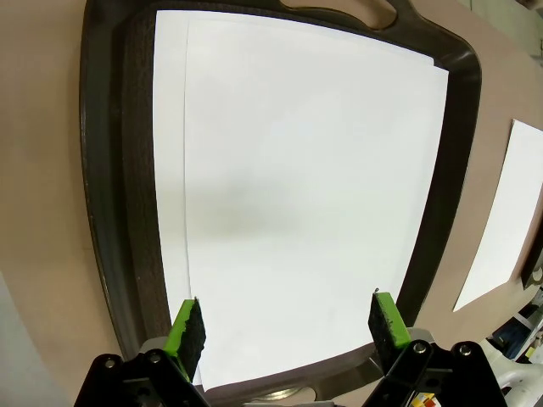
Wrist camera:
Prompt: Please tell me the depth of point (112,13) as seen from the camera. Reply in plain English.
Response: Looks like 4.6 inches.

Prompt: Give me the depth of point (478,321). Reply in plain English.
Response: That's 20.4 inches.

Prompt: Is the camera more than 5 inches away from point (373,186)?
Response: yes

Prompt: please estimate depth for point (228,272)
Reply in plain English.
Response: Maybe 8.5 inches.

Prompt: point (36,254) further from lens than point (478,151)
Response: no

